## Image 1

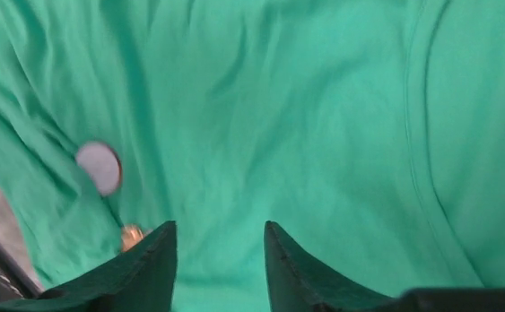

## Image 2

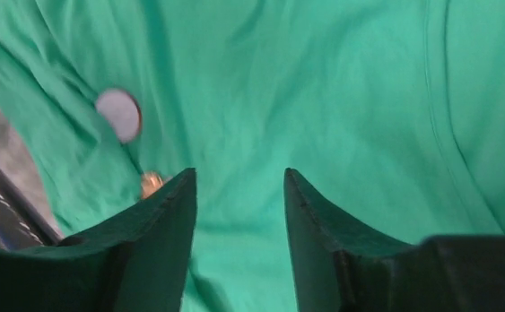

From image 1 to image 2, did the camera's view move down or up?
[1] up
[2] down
2
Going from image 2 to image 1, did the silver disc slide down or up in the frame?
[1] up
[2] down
2
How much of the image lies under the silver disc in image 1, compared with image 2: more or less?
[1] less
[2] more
1
